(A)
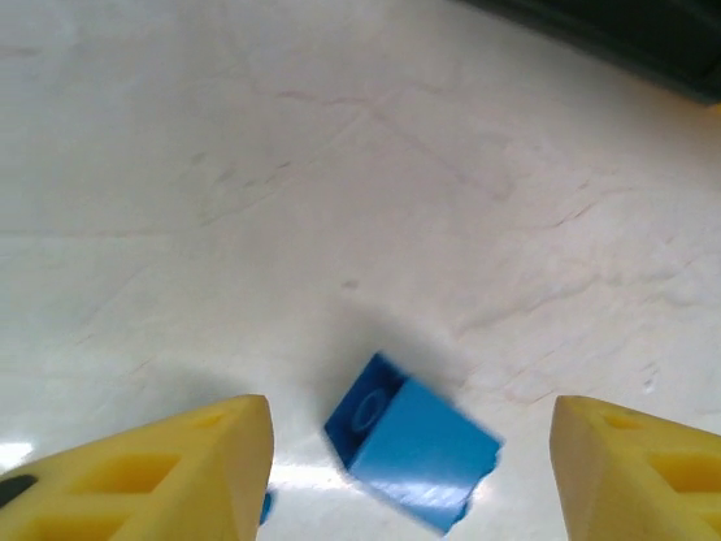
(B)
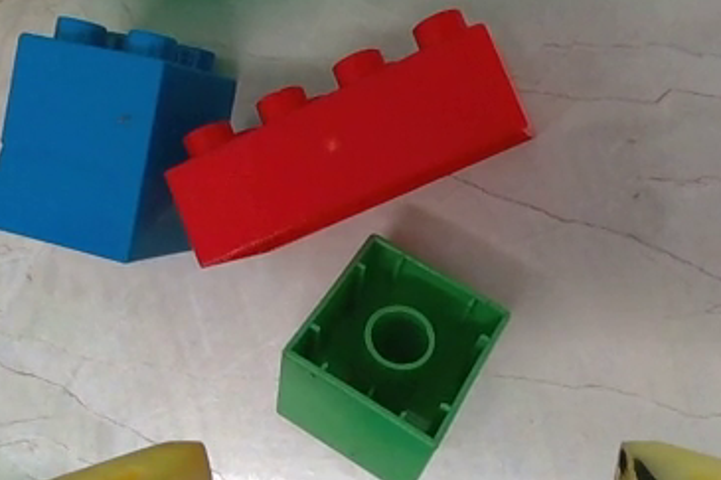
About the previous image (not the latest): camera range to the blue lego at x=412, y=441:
14 cm
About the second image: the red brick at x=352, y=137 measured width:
2 cm
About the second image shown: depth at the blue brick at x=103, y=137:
14 cm
